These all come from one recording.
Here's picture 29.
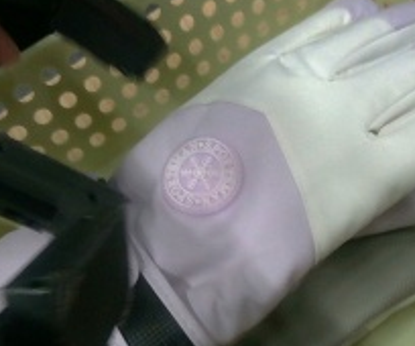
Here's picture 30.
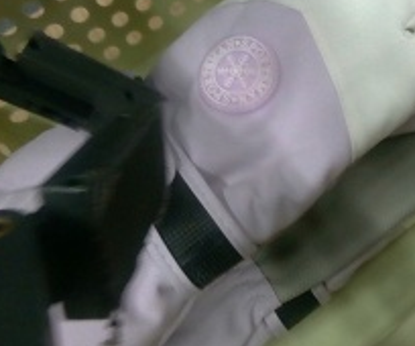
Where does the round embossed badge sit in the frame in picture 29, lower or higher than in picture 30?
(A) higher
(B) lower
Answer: B
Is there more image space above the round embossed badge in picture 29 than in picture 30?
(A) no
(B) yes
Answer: B
